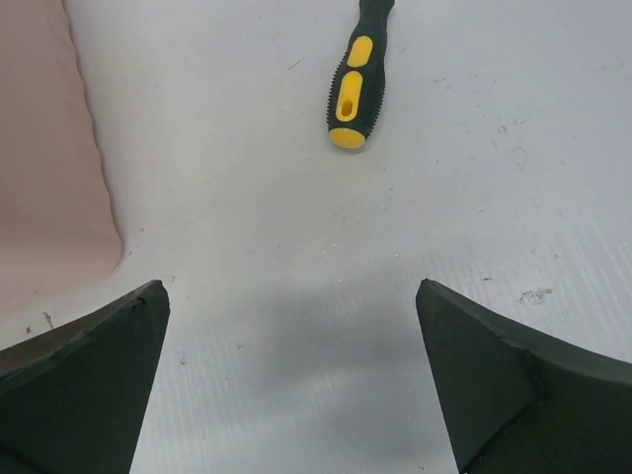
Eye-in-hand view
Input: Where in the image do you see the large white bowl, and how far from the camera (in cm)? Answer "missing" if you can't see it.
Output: missing
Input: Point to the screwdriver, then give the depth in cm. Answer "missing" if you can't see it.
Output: 354,84, 23.0cm
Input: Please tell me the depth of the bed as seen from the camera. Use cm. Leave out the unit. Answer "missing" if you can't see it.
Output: missing
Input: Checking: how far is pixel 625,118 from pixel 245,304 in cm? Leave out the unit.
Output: 23.1
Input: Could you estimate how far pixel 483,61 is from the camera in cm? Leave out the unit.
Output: 25.3
